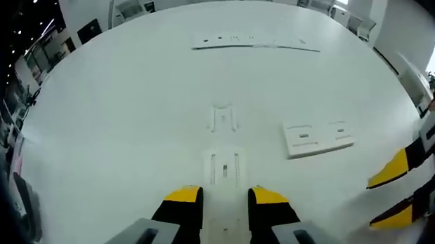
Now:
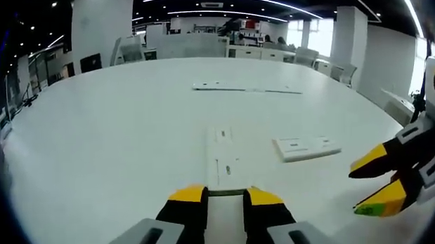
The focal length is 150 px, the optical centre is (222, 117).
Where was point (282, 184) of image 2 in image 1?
[281, 187]
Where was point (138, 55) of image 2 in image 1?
[138, 8]
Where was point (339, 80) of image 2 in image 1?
[357, 32]
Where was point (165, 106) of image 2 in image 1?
[161, 79]
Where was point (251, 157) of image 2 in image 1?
[252, 151]
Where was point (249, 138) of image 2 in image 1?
[253, 123]
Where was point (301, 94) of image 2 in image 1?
[317, 52]
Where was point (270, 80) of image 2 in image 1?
[284, 31]
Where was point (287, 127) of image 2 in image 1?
[298, 105]
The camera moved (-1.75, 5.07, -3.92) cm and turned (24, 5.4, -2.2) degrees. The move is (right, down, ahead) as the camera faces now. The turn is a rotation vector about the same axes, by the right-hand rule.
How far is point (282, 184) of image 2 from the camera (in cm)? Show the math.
Same point in image 1: (281, 187)
Lens distortion: too large to triangulate
Estimated depth ≈ 13.2 cm
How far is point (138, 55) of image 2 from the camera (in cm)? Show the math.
Same point in image 1: (138, 8)
Lens distortion: too large to triangulate
Estimated depth ≈ 190.8 cm
